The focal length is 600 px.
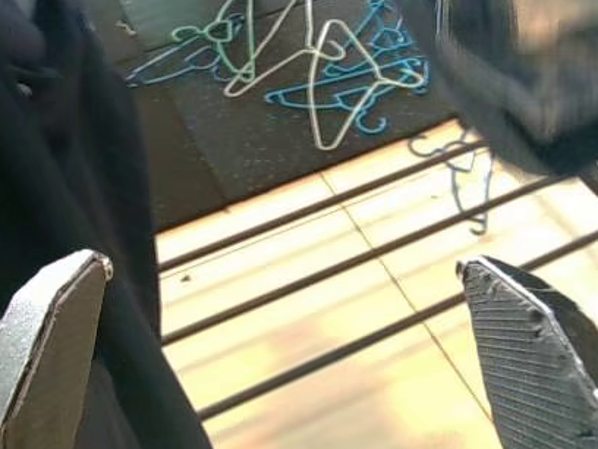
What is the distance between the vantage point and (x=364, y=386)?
0.837m

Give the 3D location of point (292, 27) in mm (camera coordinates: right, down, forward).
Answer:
(-15, -416, 1236)

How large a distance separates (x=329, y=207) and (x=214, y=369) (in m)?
0.326

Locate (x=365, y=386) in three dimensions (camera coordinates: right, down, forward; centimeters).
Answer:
(8.9, 22.1, 83.7)

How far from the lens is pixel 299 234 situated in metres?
0.969

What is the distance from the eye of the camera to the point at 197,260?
0.935m

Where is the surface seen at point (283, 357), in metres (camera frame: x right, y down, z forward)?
(-0.024, 0.187, 0.854)

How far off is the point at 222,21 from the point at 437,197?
0.601 metres

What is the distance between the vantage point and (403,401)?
82.8cm

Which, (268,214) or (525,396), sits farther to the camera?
(268,214)

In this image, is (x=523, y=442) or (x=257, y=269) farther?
(x=257, y=269)

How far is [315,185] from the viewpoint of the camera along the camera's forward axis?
1.020 metres

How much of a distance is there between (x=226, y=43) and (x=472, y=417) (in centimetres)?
83.0

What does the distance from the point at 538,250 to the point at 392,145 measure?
0.294 meters

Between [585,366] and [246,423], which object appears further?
[246,423]

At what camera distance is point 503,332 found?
0.326 feet

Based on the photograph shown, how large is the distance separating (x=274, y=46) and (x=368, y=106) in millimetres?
248

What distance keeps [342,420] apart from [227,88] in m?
0.642

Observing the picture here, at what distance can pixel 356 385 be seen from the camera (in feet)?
2.749

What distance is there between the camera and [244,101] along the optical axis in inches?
43.82

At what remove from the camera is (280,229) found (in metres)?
0.973
